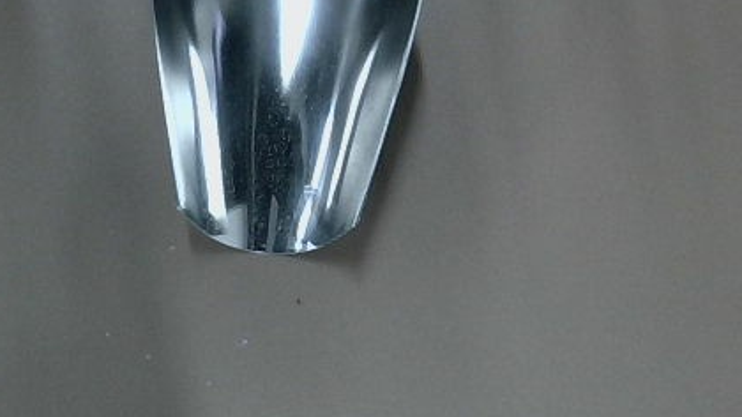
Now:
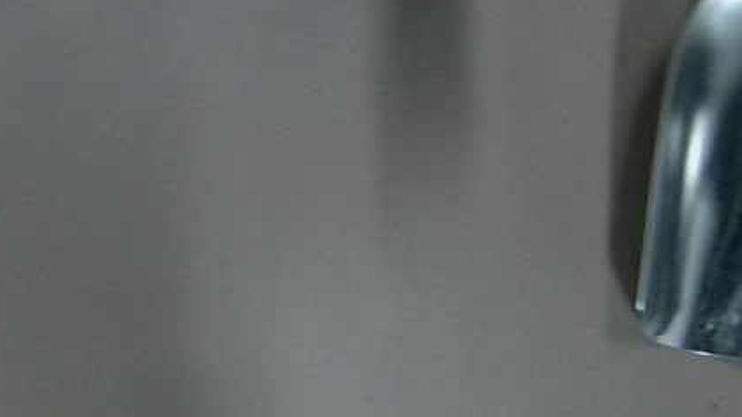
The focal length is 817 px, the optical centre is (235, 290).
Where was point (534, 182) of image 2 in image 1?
[108, 120]
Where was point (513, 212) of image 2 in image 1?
[93, 148]
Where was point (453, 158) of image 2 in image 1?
[34, 106]
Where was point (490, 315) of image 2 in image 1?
[85, 242]
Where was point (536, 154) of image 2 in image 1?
[106, 95]
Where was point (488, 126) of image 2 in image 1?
[61, 76]
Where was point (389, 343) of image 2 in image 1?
[0, 278]
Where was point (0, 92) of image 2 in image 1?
out of view
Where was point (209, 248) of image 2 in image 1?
out of view
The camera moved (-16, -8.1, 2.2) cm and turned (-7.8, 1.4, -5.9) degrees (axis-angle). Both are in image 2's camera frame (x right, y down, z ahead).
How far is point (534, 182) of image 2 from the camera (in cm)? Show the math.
In image 1: (108, 120)
Lens distortion: small
Without the rotation = (108, 120) rotated by (7.8, -1.4, 5.9) degrees = (107, -15)
Parallax in x = 107 − 534 = -427 px
Pixels from centre = 107 − 235 = -128 px
Depth = (focal length × move right − pixels from centre × move ahead) / parallax = (817 × (-16) − (-128) × 2.2) / (-427) = (-13072 − (-281.6)) / (-427) = -12790.4 / (-427) = 30.0 cm
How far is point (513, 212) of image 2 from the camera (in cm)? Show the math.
In image 1: (93, 148)
Lens distortion: small
Without the rotation = (93, 148) rotated by (7.8, -1.4, 5.9) degrees = (89, 13)
Parallax in x = 89 − 513 = -424 px
Pixels from centre = 89 − 235 = -146 px
Depth = (focal length × move right − pixels from centre × move ahead) / parallax = (817 × (-16) − (-146) × 2.2) / (-424) = (-13072 − (-321.2)) / (-424) = -12750.8 / (-424) = 30.1 cm
